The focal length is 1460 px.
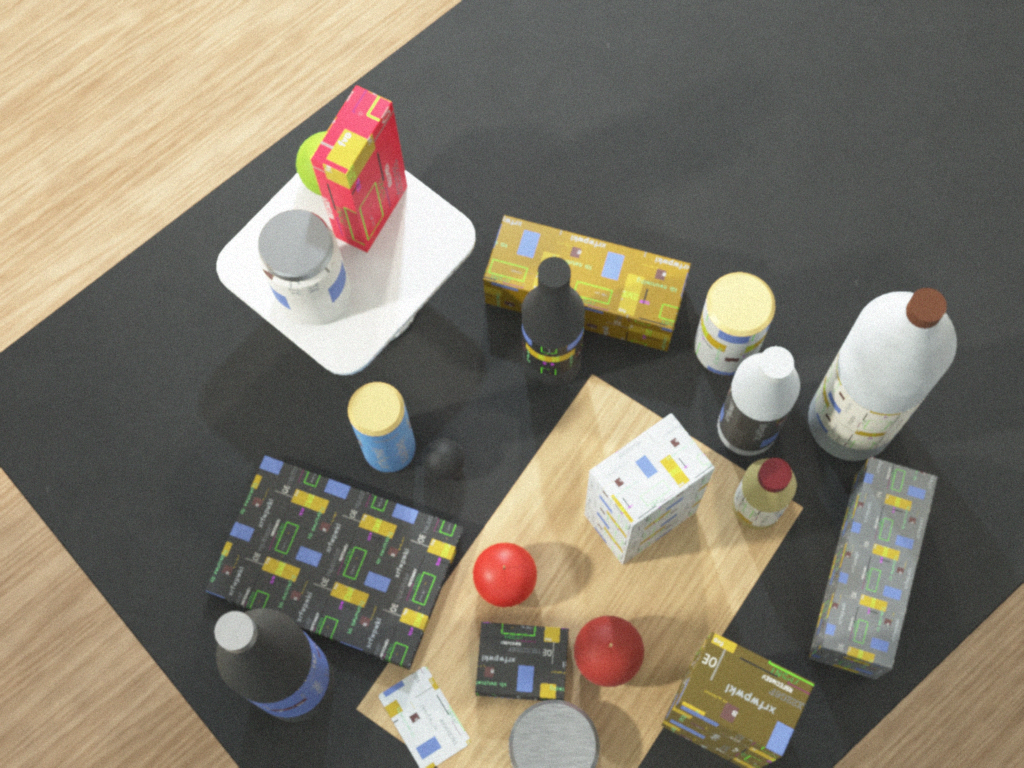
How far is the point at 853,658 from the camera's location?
1.346 metres

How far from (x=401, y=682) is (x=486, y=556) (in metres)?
0.149

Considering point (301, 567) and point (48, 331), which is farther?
point (48, 331)

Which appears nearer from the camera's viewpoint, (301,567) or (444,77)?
(301,567)

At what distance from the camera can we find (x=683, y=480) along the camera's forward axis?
130.2cm

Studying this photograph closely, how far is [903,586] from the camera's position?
4.461 feet

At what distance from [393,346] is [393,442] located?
16.6 cm

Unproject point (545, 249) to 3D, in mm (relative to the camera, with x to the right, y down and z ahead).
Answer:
(34, -137, 1486)

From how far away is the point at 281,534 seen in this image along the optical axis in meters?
1.442

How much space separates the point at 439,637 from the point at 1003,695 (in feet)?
3.593

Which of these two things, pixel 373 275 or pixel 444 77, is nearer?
pixel 373 275

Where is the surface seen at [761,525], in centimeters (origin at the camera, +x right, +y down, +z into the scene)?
(24.5, 13.9, 143.5)

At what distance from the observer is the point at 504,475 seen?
147.7 cm

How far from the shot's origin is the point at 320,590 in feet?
4.669

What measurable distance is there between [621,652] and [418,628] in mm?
200

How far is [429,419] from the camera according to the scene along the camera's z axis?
149.7 centimetres

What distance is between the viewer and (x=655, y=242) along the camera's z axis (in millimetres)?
1557

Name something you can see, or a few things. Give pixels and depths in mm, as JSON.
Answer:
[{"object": "can", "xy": [733, 322], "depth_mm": 1395}, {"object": "box", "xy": [522, 662], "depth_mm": 1387}]
